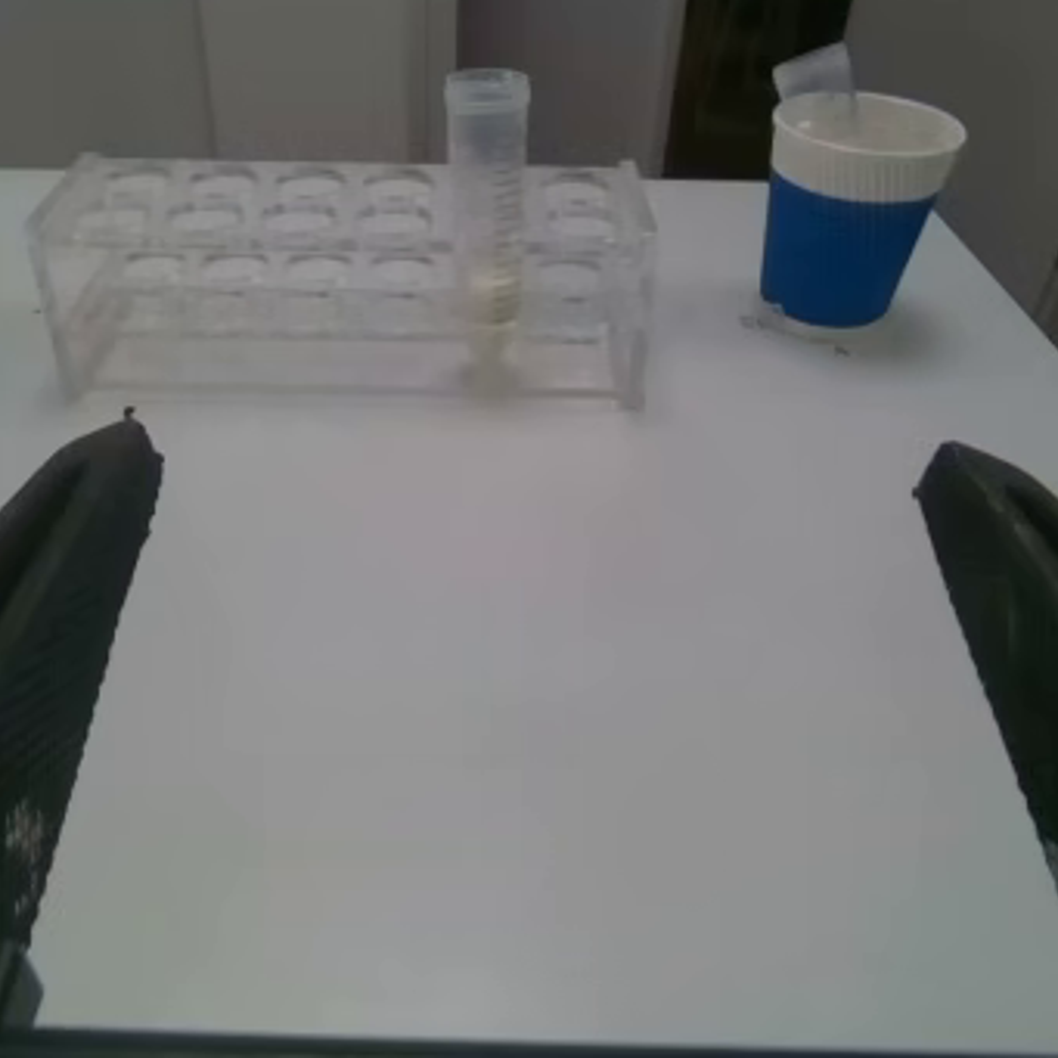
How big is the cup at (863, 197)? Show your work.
True size ≈ 10.1 cm
Endpoints: (853, 330), (871, 95)
Apparent size = √((871 - 853)² + (330 - 95)²) = 236 px
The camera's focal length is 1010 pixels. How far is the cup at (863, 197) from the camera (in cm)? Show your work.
Distance from the camera = focal length × true size / apparent size = 1010 × 10.1 / 236 = 43.2 cm
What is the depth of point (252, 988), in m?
0.232
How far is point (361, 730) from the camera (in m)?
0.288
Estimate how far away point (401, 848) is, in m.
0.259
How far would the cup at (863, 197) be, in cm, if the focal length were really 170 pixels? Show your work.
Distance from the camera = focal length × true size / apparent size = 170 × 10.1 / 236 = 7.3 cm
